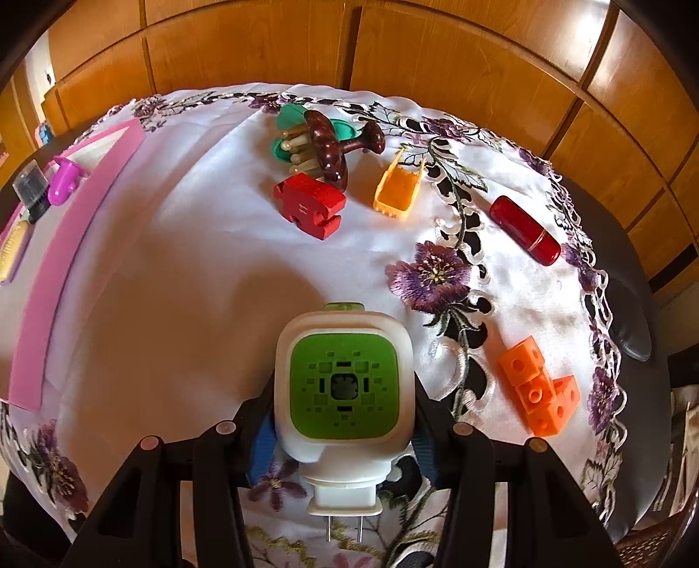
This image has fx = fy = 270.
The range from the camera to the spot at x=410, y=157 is 220 mm.
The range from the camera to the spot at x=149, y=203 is 160 mm.
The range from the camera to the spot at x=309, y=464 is 79 mm.
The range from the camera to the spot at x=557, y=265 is 188 mm.
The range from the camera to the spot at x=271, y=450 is 80 mm.
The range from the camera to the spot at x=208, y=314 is 132 mm.
